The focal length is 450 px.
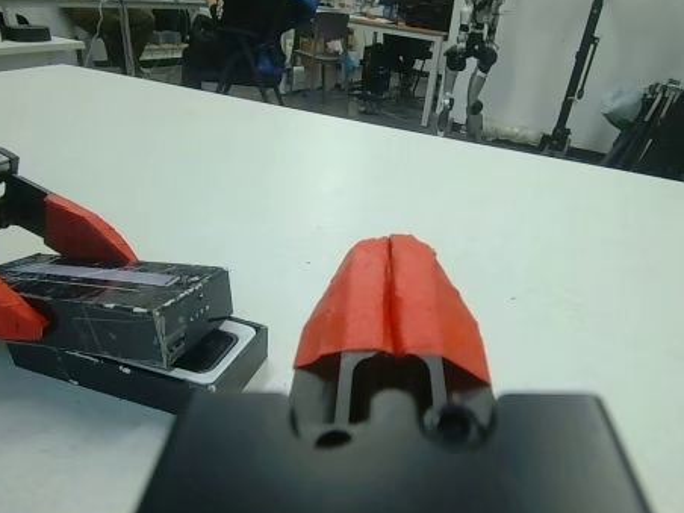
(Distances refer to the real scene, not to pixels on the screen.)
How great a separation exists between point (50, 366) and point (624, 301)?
34.9 centimetres

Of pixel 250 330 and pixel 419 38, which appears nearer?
pixel 250 330

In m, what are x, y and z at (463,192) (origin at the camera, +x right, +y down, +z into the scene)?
(0.128, -0.066, 0.469)

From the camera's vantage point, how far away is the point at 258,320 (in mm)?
262

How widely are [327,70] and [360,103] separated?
354mm

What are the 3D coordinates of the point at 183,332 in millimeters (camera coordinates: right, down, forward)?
(-66, 32, 196)

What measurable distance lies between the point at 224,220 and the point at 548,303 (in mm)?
252

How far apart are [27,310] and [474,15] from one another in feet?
10.421

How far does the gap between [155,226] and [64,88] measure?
1.490ft

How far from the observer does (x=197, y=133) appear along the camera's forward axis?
1.822 ft

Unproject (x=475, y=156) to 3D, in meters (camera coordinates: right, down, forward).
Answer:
(0.173, -0.129, 0.580)

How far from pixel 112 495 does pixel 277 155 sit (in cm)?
40.1

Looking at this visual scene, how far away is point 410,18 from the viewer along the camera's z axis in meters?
3.293

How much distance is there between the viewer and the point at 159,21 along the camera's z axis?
3366mm

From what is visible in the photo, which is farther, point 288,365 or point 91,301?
point 288,365

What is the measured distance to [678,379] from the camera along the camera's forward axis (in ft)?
0.790

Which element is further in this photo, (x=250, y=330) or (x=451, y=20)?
(x=451, y=20)

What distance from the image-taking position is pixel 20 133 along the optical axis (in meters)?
0.506

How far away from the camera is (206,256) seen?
1.048 ft

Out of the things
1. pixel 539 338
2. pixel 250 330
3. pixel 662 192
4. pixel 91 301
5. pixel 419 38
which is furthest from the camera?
pixel 419 38

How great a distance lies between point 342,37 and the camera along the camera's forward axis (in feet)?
10.728

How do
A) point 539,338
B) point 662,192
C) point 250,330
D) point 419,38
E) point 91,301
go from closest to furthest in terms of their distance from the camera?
point 91,301 → point 250,330 → point 539,338 → point 662,192 → point 419,38

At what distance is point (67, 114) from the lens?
0.576m
